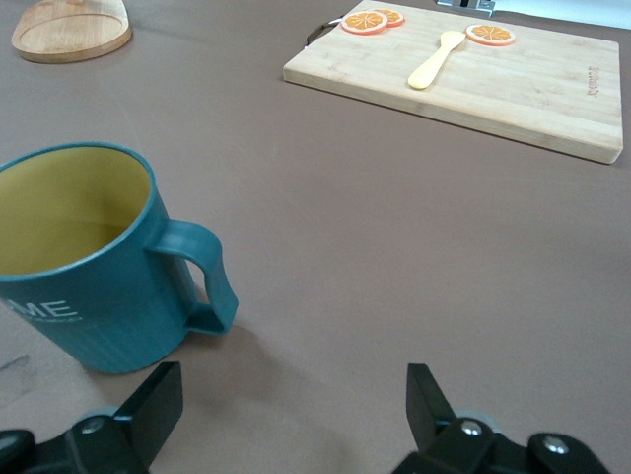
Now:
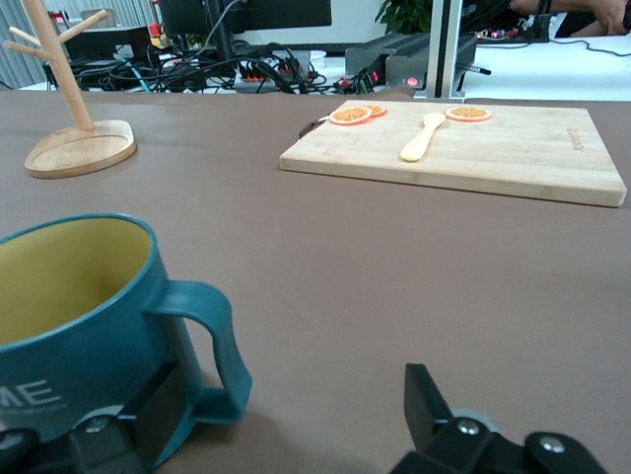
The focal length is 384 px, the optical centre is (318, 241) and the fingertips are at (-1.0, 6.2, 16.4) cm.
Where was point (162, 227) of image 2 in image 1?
[160, 135]
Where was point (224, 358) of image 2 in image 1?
[213, 290]
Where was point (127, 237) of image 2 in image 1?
[128, 169]
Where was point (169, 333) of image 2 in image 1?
[166, 263]
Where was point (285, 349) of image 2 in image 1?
[270, 272]
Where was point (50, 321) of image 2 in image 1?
[56, 241]
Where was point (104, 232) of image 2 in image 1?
[105, 161]
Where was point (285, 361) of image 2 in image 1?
[269, 284]
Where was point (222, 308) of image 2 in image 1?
[213, 249]
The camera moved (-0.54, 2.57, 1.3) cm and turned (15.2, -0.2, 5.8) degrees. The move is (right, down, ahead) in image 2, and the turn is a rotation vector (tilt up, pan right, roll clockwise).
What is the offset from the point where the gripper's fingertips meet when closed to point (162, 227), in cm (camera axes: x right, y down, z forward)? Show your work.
Match in image 1: (160, 135)
Lens distortion: small
With the camera's turn undone = (160, 135) rotated by (-15.2, 0.2, -5.8) degrees = (162, 255)
Disparity in y = 255 - 227 = 28 px
Pixels from centre = 255 - 241 = 14 px
Depth = (focal length * move down - pixels from centre * move ahead) / disparity = (384 * 2.57 - 14 * 1.3) / 28 = (986.88 - 18.2) / 28 = 968.68 / 28 = 34.6 cm
Right of the camera: about -14.2 cm
Down from the camera: about -1.2 cm
Offset = (right, down, depth) - fingertips = (-14.2, -1.2, 34.6) - (-1.0, 6.2, 16.4) = (-13.2, -7.4, 18.2) cm
Is that point where the fingertips would close? no
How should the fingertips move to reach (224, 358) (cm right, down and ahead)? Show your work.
Match in image 1: (213, 290)
Lens distortion: small
With the camera's turn undone = (213, 290) rotated by (-15.2, 0.2, -5.8) degrees = (218, 411)
Disparity in y = 411 - 358 = 53 px
Pixels from centre = 411 - 241 = 170 px
Depth = (focal length * move down - pixels from centre * move ahead) / disparity = (384 * 2.57 - 170 * 1.3) / 53 = (986.88 - 221) / 53 = 765.88 / 53 = 14.5 cm
Right of the camera = (x - centre x) * depth / focal length = (224 - 318) * 14.5 / 384 = -3.5 cm
Down from the camera = (y - centre y) * depth / focal length = (358 - 241) * 14.5 / 384 = 4.4 cm
Offset = (right, down, depth) - fingertips = (-3.5, 4.4, 14.5) - (-1.0, 6.2, 16.4) = (-2.5, -1.8, -1.9) cm
Is that point where the fingertips would close? no
